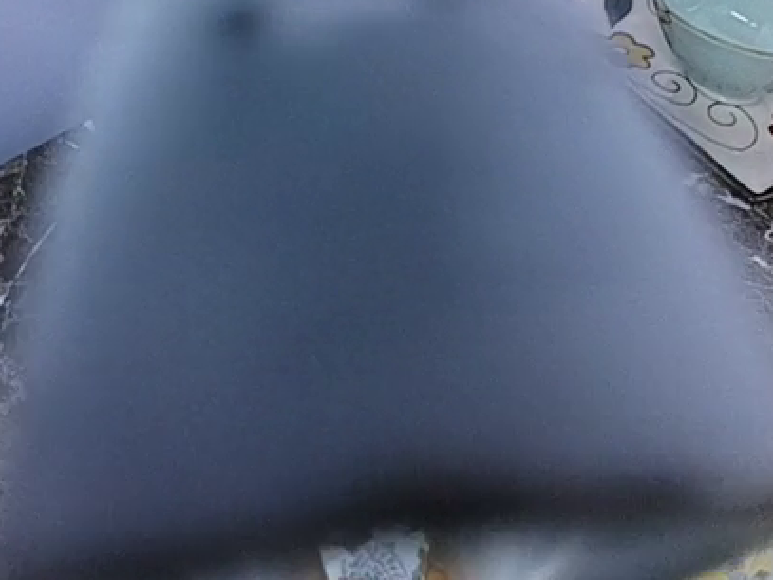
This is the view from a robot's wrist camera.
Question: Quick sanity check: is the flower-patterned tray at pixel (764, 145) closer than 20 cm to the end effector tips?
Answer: no

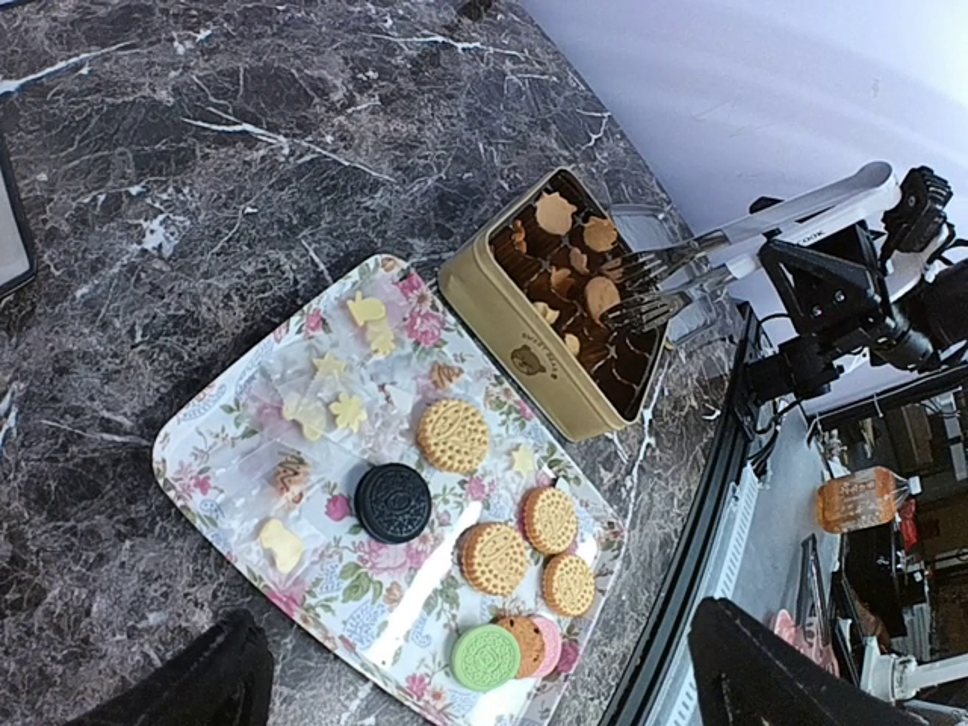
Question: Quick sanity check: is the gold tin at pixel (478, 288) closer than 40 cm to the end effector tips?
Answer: yes

